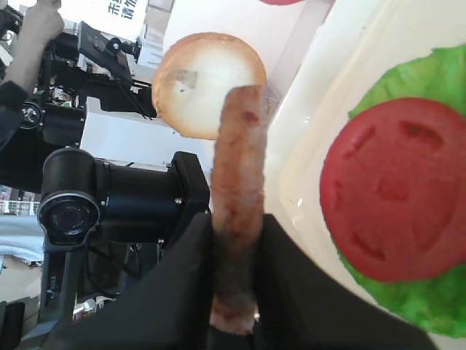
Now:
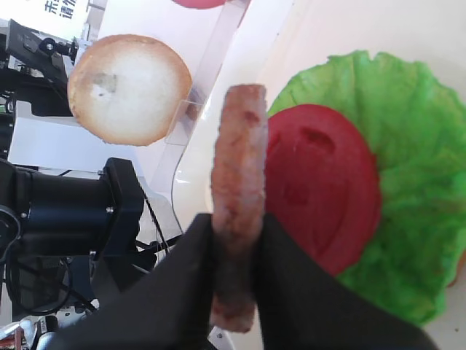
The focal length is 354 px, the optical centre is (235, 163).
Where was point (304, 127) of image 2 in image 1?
[404, 120]
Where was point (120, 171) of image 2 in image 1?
[187, 164]
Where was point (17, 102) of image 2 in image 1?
[88, 98]
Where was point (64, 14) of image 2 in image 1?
[125, 15]
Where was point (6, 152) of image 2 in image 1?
[77, 144]
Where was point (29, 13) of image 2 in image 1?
[94, 15]
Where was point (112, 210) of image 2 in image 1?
[180, 201]
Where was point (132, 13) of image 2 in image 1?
[200, 12]
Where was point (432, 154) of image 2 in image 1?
out of view
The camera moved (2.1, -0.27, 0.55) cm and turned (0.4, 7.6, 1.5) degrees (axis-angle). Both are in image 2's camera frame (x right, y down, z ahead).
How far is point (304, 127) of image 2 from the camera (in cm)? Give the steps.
Same point in image 1: (404, 120)
Lens distortion: small
Corrected for the turn = (404, 120) rotated by (-0.4, -7.6, -1.5) degrees = (348, 121)
Disparity in x = 348 - 304 = 44 px
Pixels from centre = 348 - 235 = 113 px
Depth = (focal length × move right - pixels from centre × move ahead) / disparity = (354 × 2.1 - 113 × 0.55) / 44 = (743.4 - 62.15) / 44 = 681.25 / 44 = 15.5 cm
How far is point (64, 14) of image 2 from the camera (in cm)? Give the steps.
Same point in image 1: (125, 15)
Lens distortion: small
Corrected for the turn = (125, 15) rotated by (-0.4, -7.6, -1.5) degrees = (67, 14)
Disparity in x = 67 - 64 = 3 px, too small to triangulate
Depth by eye ≈ 269.9 cm
